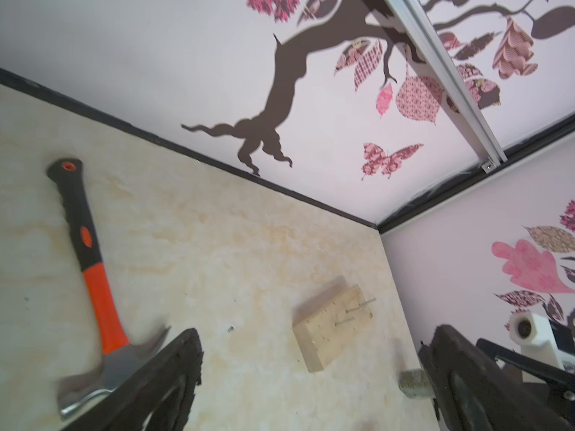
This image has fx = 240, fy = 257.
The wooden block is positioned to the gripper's right.
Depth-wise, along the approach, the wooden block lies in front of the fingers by 9 inches.
